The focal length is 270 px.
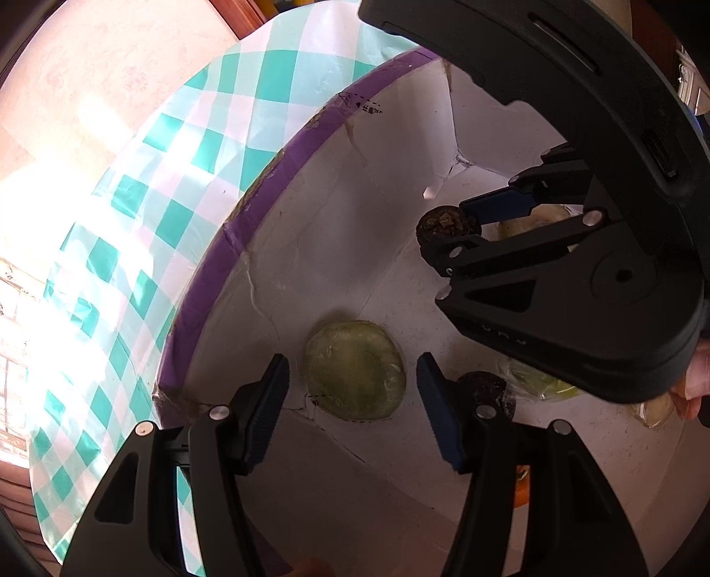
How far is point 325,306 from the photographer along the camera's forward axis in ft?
0.525

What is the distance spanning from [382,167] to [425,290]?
84 millimetres

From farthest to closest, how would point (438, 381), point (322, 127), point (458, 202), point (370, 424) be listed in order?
point (458, 202) > point (370, 424) > point (322, 127) > point (438, 381)

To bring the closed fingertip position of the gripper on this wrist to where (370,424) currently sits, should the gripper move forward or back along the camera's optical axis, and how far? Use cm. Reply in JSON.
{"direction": "forward", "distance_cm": 2.8}

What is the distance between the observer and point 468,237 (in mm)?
112

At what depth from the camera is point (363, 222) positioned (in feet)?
0.520

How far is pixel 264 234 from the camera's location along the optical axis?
0.113m

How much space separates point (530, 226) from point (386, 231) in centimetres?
9.3

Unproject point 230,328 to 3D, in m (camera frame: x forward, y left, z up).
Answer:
(0.112, 0.054, -0.016)

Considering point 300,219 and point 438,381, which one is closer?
point 438,381

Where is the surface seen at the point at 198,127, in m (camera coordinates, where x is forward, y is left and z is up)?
(0.294, 0.224, 0.236)

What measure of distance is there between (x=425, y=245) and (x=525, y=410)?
4.60 inches

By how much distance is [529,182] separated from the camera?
0.356ft

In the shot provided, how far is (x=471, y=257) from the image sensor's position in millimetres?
95

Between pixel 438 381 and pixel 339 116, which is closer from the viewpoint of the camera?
pixel 438 381

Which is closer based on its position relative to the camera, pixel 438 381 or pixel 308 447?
pixel 438 381

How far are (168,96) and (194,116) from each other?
8.7 cm

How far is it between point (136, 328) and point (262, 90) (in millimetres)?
348

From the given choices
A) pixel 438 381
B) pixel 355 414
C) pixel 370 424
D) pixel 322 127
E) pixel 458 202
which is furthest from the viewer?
pixel 458 202

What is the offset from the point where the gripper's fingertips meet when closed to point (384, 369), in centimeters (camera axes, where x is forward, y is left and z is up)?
(0.2, -1.5, -0.4)

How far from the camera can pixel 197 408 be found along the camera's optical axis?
0.094m

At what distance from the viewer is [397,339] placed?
0.569 ft

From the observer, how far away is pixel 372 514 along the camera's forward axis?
0.104 metres

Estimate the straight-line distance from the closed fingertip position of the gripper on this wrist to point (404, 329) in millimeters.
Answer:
56

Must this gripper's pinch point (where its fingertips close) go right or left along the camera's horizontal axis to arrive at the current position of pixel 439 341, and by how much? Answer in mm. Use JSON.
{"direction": "right", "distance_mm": 54}

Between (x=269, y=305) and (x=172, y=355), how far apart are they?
0.176 feet

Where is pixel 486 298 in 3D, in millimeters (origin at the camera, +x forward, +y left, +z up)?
(76, -40, -2)
